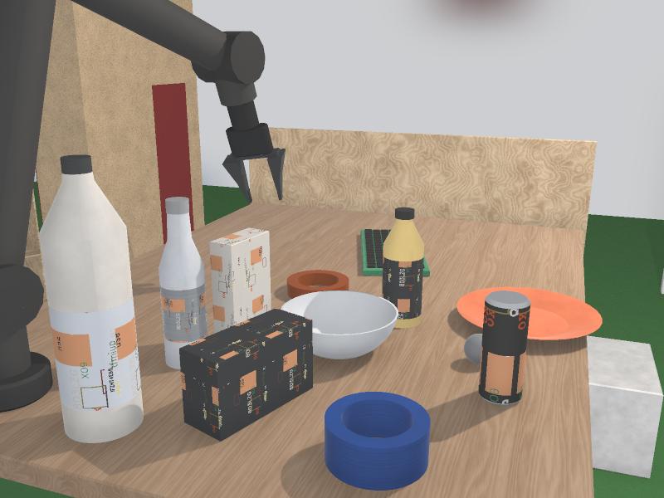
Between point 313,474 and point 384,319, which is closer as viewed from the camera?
point 313,474

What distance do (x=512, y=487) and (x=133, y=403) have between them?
16.53 inches

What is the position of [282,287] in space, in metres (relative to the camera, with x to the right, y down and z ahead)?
(-0.091, 0.071, 1.206)

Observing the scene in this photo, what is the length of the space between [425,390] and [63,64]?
1610 millimetres

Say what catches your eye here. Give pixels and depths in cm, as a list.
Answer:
- box (240, 277): 90.0 cm
- bottle (90, 309): 68.1 cm
- can (504, 347): 77.7 cm
- bowl (345, 320): 101.1 cm

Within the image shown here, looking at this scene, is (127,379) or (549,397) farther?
(549,397)

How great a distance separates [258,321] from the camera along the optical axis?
0.809m

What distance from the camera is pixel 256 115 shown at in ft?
3.580

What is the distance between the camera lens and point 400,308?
102.0cm

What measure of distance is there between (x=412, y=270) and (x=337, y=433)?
398 millimetres

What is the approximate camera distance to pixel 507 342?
774mm

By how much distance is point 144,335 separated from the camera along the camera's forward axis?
99.9cm

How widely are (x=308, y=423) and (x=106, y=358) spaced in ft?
0.785

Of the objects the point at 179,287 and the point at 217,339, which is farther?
the point at 179,287

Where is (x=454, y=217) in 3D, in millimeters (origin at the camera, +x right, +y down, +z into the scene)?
(320, -81, 1707)

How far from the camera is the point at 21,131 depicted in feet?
2.483

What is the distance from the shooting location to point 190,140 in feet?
8.324

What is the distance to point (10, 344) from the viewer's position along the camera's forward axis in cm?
78.9
